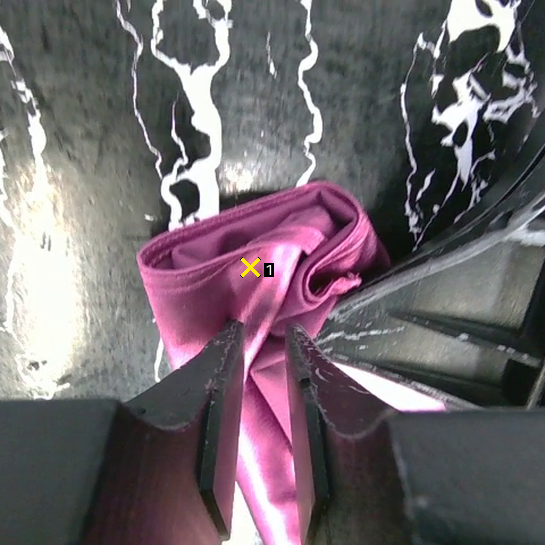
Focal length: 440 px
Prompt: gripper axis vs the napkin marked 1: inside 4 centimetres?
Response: yes

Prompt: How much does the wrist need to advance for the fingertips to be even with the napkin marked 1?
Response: 1.0 centimetres

